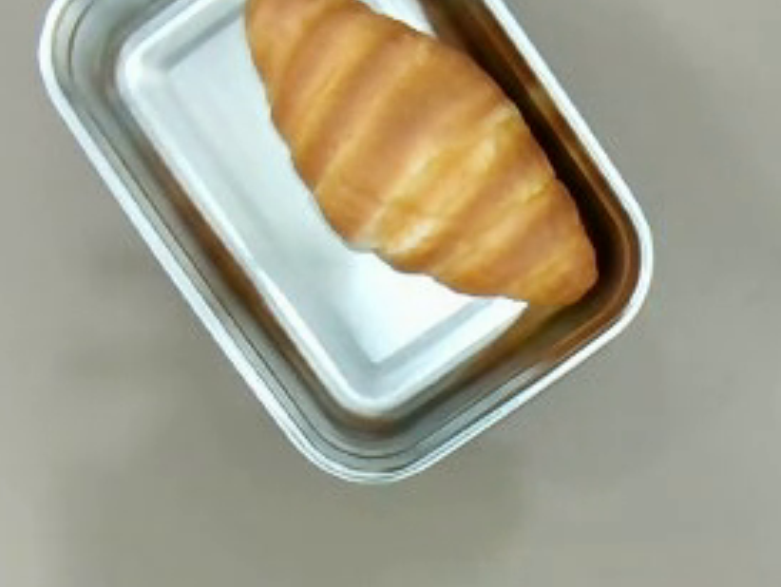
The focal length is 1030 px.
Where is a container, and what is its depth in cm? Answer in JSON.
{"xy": [377, 366], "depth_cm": 36.4}
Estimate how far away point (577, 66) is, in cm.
35.5
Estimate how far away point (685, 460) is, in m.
0.38
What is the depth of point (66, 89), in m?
0.32
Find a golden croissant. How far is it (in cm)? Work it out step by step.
Position in the image: (423, 166)
Edges: (317, 204), (499, 92)
Span in the image = sqrt((499 - 317)^2 + (204 - 92)^2) = 214 px
Physical span ≈ 6.7 cm
Depth = focal length * physical span / span in the image = 1030 * 6.7 / 214 = 32.2 cm
